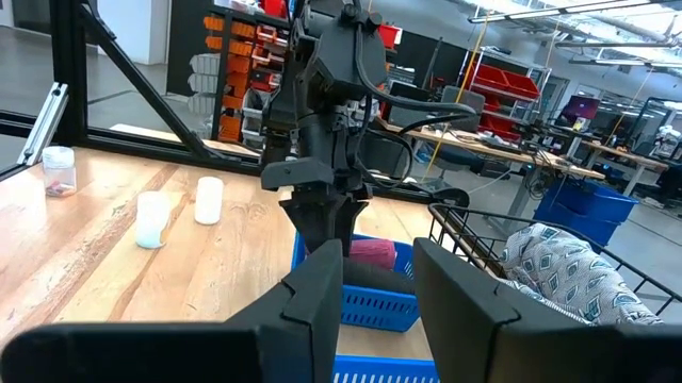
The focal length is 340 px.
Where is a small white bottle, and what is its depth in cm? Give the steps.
Location: (209, 187)
Edges: (207, 224), (210, 176)
Size in the image = sqrt((210 - 207)^2 + (224 - 176)^2) = 48 px
Physical size: about 6.9 cm
Depth = focal length * physical size / size in the image = 340 * 6.9 / 48 = 48.9 cm
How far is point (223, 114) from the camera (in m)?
2.473
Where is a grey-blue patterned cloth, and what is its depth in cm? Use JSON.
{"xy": [550, 261], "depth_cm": 37.9}
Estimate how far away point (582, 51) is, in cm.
438.3
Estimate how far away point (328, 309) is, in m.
0.075
